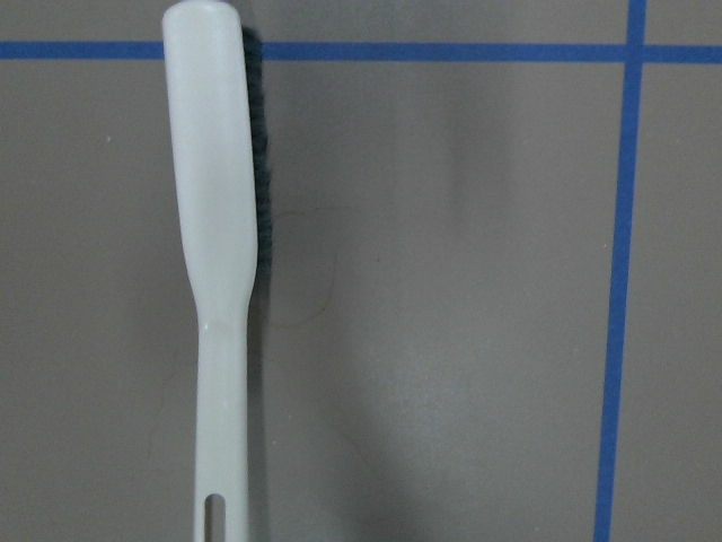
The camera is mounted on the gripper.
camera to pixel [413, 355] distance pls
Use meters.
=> Maybe 0.315 m.
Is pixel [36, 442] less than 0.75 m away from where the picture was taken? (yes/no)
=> yes
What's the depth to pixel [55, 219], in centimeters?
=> Around 31.2 cm.
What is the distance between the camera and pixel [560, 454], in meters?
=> 0.320 m from the camera.
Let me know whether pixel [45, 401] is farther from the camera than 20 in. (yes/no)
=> no
